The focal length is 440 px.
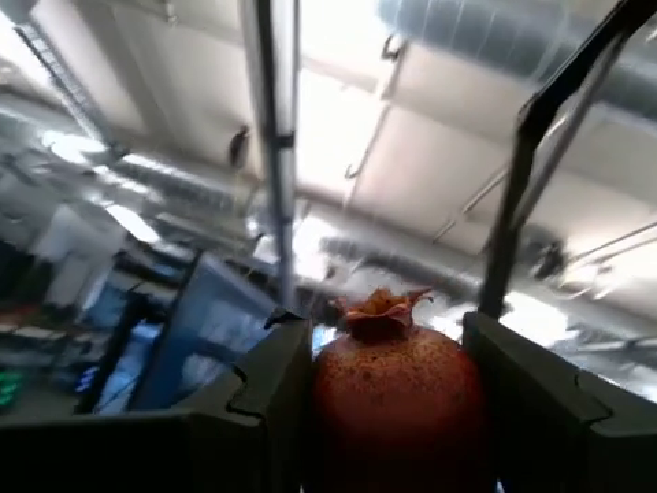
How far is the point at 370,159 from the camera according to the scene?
3315 millimetres

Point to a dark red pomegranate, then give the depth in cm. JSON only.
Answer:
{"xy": [396, 397], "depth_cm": 8.0}

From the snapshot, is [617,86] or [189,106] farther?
[189,106]

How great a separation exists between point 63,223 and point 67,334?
1348 mm

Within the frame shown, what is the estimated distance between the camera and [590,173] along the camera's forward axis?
8.658 feet

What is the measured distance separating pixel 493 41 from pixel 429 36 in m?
0.24

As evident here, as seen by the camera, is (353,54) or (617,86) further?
(353,54)

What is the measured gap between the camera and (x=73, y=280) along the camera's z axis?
5.55 meters

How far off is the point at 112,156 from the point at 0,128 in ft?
3.80

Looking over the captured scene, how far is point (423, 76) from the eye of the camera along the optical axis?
247.3 cm

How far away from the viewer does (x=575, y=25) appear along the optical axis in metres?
1.54

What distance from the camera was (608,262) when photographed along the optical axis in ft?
10.87

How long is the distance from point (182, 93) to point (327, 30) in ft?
4.76

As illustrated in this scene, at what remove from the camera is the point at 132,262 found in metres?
5.79

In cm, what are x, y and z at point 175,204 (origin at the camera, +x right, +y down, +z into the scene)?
(-157.7, -43.2, 467.2)

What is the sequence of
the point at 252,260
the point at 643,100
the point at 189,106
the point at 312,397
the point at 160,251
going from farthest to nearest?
the point at 160,251 > the point at 252,260 > the point at 189,106 > the point at 643,100 > the point at 312,397

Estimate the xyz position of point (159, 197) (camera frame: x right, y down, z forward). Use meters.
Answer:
(-1.737, -0.500, 4.649)

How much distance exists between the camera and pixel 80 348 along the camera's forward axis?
5.43m
